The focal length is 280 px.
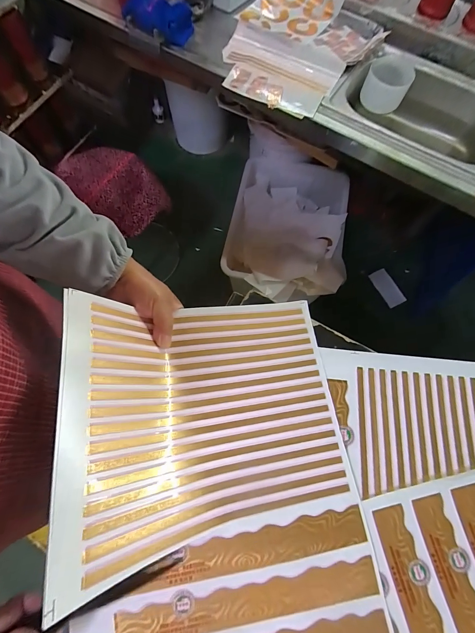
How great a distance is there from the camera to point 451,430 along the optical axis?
366 millimetres

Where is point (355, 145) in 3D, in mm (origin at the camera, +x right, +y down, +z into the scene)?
(288, -418, 689)

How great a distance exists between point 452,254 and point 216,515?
1.377 meters

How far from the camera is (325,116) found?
2.229 ft

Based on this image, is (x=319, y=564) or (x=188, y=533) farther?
(x=319, y=564)

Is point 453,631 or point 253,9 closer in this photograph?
point 453,631

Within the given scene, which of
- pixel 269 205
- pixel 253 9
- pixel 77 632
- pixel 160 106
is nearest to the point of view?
pixel 77 632

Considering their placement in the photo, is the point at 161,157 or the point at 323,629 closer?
the point at 323,629

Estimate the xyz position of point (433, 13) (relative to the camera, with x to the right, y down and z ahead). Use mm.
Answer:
(577, -893, 829)

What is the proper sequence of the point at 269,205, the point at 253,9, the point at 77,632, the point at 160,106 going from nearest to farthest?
the point at 77,632 → the point at 253,9 → the point at 269,205 → the point at 160,106

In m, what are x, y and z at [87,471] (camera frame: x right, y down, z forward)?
(-0.126, 0.130, 0.236)

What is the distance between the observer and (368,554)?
0.310m

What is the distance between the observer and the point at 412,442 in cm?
36.1

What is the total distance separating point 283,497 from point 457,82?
1.132m

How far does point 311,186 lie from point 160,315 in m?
1.131

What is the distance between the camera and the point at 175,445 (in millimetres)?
306

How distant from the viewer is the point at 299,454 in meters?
0.338

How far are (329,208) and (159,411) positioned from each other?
1135 mm

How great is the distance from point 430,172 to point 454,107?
1.147ft

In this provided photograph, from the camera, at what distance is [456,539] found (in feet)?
1.057

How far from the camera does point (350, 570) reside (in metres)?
0.306

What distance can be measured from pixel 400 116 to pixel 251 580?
1.181 m

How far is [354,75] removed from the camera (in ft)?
2.533
